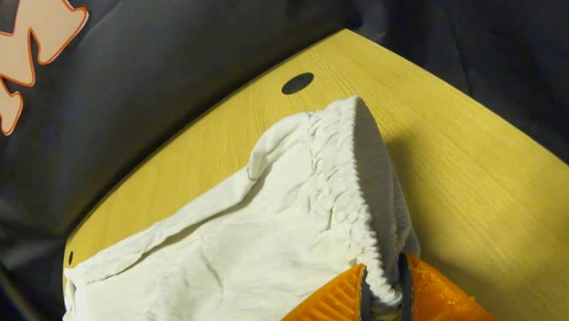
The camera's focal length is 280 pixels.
[request] Depth difference? the spot at pixel column 293, row 1 vs. the spot at pixel column 460, row 176. Measure in cm.
[reply] ~27.0 cm.
[request] Estimate the camera's range to the table at column 517, row 210. Measure in cm.
[reply] ~12.7 cm.
[request] Along the viewing direction, how far away is the spot at pixel column 518, row 156 in cm?
[reply] ~14.6 cm.
